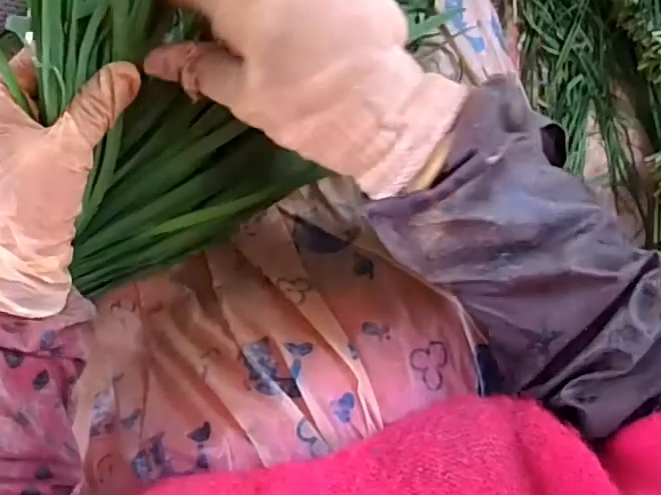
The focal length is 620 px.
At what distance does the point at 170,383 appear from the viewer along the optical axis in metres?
0.355

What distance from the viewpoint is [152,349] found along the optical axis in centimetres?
38.1

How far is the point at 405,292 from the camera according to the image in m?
0.359

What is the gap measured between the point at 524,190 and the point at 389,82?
78 millimetres

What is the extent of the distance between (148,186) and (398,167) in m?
0.146

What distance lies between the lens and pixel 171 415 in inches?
13.28

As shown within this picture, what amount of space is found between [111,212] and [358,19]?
0.577 feet

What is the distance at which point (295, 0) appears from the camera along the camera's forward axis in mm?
237

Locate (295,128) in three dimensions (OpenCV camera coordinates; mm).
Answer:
(-14, -51, 263)

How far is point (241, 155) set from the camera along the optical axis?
332 millimetres

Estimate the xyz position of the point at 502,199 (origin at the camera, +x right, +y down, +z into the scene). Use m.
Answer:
(0.077, -0.018, 0.263)

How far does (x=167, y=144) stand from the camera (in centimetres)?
32.0

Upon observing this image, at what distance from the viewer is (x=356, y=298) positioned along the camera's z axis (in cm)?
35.7

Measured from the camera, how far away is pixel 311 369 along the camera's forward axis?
321 mm

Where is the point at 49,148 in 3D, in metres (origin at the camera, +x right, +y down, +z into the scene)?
(-0.128, -0.045, 0.257)
